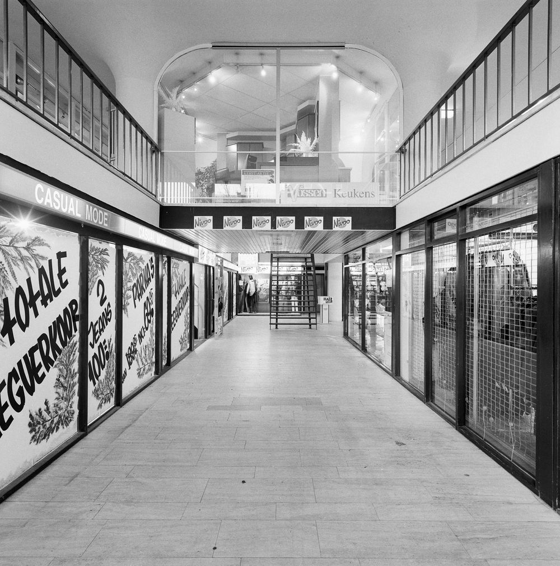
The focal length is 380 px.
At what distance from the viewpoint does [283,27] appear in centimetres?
628

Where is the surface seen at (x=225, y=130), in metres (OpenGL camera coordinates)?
(-1.61, 4.54, -11.39)

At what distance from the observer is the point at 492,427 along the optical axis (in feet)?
11.8

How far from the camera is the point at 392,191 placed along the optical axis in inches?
246

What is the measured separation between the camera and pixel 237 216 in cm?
635

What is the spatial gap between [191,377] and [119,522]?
12.8ft

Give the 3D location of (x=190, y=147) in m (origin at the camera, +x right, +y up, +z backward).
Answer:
(-1.61, 2.45, -6.91)

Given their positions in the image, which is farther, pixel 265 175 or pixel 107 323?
pixel 265 175

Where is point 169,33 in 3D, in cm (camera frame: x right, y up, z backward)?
(-181, 409, -629)

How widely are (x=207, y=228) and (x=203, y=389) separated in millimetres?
2571

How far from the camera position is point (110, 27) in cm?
601

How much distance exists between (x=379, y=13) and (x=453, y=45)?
130 centimetres

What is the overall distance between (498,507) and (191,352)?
6.83 m

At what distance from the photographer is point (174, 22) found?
6102 millimetres

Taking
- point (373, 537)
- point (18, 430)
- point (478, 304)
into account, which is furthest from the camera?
point (478, 304)

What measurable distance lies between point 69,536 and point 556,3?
7.73m

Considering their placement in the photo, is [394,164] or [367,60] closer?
[394,164]

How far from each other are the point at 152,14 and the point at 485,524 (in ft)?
24.4

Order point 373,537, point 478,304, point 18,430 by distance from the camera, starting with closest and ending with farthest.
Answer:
point 373,537 → point 18,430 → point 478,304

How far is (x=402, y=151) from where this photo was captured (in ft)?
20.1

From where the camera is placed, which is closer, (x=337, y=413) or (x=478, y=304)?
(x=478, y=304)

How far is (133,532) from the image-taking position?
244cm

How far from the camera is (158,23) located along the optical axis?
6.11m
